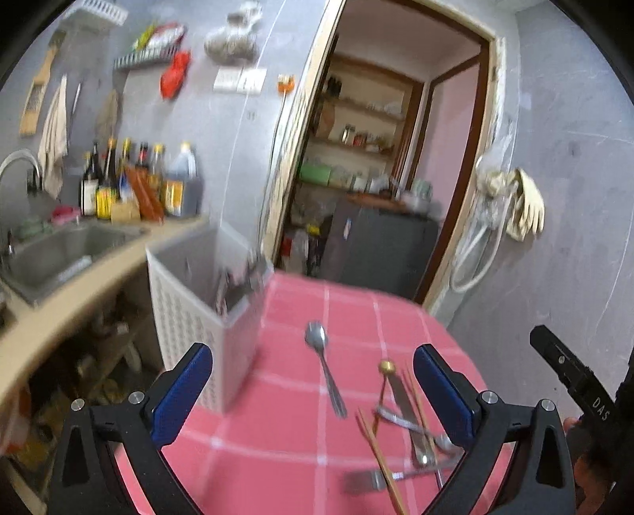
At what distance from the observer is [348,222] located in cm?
128.4

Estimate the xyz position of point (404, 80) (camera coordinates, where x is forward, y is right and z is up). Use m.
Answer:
(1.475, 0.780, 1.665)

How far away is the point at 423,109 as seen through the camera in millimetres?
1527

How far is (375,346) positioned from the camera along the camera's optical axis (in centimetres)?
38.8

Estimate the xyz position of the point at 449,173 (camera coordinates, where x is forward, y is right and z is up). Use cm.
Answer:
(119.2, 80.9, 60.4)

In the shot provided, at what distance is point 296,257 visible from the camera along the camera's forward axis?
177.8cm

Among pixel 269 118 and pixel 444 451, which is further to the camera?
pixel 269 118

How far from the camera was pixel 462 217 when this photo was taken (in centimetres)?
82.3

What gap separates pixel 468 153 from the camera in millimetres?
776

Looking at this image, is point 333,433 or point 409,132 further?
point 409,132

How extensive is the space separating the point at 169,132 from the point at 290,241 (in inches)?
45.70

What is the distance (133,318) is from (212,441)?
785mm

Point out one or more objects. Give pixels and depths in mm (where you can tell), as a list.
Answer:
- hose (499, 239): 674 mm
- steel spoon (323, 365): 332 mm
- white perforated utensil basket (198, 301)
- open doorway (380, 178): 1850 mm
- steel sink (60, 254)
- pink checked table (301, 436): 219 mm

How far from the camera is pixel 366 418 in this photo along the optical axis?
25.6 centimetres

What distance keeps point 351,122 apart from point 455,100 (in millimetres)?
955

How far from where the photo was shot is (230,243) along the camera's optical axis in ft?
0.842

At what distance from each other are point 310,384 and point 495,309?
0.790 m

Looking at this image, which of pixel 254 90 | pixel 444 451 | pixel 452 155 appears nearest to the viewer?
pixel 444 451
